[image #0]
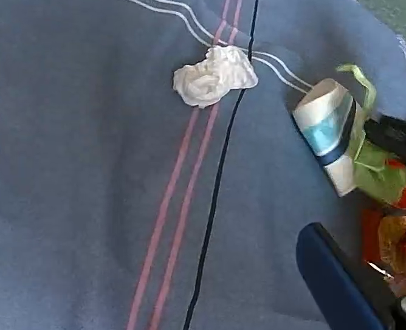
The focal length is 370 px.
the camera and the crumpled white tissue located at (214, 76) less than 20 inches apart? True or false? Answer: true
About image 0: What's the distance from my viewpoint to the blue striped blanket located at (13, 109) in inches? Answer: 8.7
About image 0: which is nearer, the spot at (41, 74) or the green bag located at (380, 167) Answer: spot at (41, 74)
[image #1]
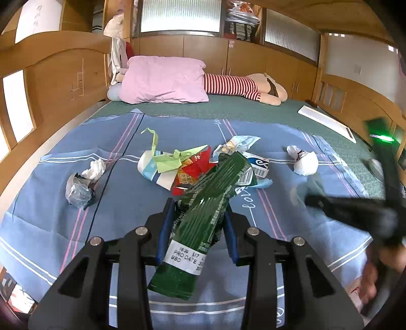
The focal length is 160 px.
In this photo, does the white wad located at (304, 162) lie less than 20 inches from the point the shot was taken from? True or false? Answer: true
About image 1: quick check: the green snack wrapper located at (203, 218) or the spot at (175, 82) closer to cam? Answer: green snack wrapper located at (203, 218)
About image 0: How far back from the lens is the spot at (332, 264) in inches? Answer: 3.7
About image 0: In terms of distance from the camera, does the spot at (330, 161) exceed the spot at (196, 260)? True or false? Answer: true
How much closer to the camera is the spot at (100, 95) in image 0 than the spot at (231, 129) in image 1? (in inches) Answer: 10.6
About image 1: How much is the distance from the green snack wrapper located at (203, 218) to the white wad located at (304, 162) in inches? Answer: 13.8
